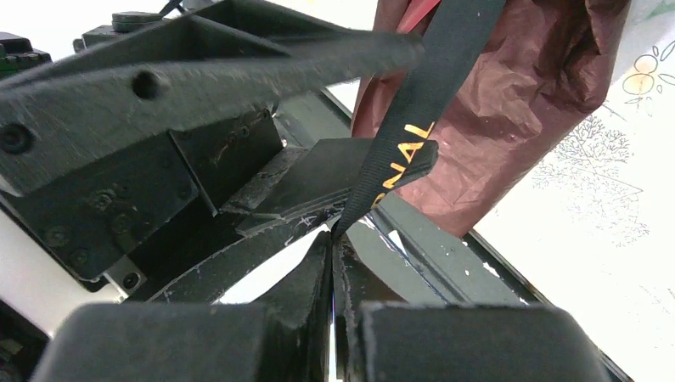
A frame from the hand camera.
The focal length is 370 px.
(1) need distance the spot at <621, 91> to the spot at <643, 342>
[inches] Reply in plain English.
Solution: The distance from the spot at <621, 91> to the spot at <643, 342> is 6.3 inches.
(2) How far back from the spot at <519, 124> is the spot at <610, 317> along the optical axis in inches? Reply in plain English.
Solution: Relative to the camera, the spot at <610, 317> is deeper than the spot at <519, 124> by 1.9 inches.
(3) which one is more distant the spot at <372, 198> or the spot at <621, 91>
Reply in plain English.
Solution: Between the spot at <621, 91> and the spot at <372, 198>, the one that lies farther from the camera is the spot at <621, 91>.
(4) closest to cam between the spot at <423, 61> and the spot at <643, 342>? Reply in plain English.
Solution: In the comparison between the spot at <423, 61> and the spot at <643, 342>, the closer to the camera is the spot at <423, 61>.
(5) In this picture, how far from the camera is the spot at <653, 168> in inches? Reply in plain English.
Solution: Looking through the camera, the spot at <653, 168> is about 7.9 inches away.
